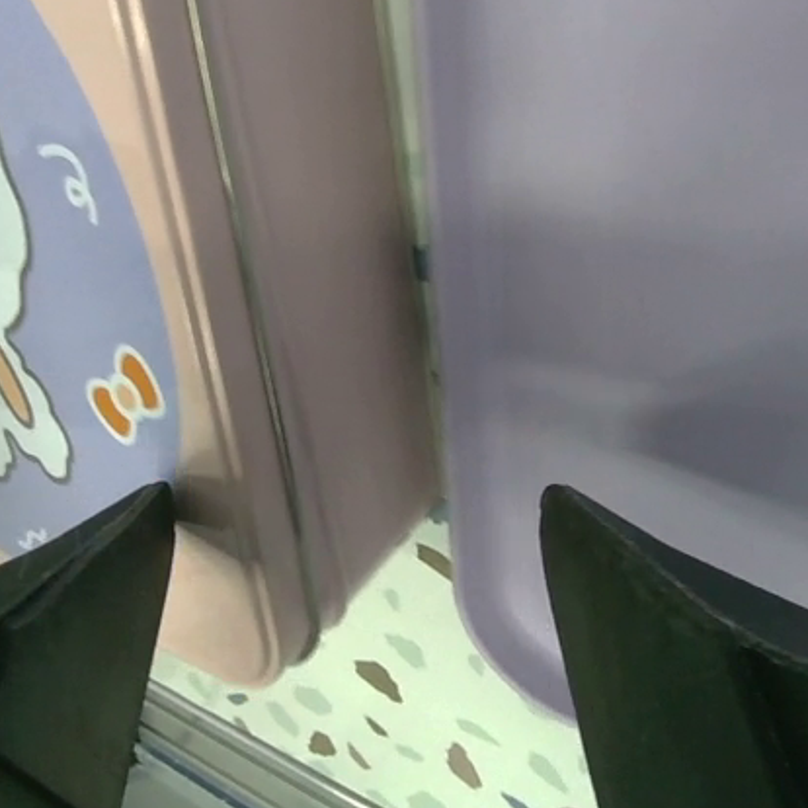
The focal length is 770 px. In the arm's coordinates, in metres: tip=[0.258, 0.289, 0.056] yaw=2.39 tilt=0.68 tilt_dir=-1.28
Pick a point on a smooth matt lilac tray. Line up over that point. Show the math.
Smooth matt lilac tray: at (701, 135)
Going straight down, the gripper lands at: (458, 413)
Error right in the picture ~ 0.039 m
Error up in the picture ~ 0.067 m
Picture right, in the arm's axes = (cos(yaw), sin(yaw)) = (cos(2.39), sin(2.39)) = (-0.731, 0.683)
Picture up, in the arm's axes = (-sin(yaw), cos(yaw)) = (-0.683, -0.731)
Move = error right * picture right + error up * picture up = 0.039 * (-0.731, 0.683) + 0.067 * (-0.683, -0.731) = (-0.074, -0.022) m
New position = tip + move = (0.258, 0.289) + (-0.074, -0.022) = (0.184, 0.267) m
Distance to move = sqrt((-0.074)**2 + (-0.022)**2) = 0.077 m
Lined up to begin with (within 0.02 m)? 0.077 >= 0.02, so no
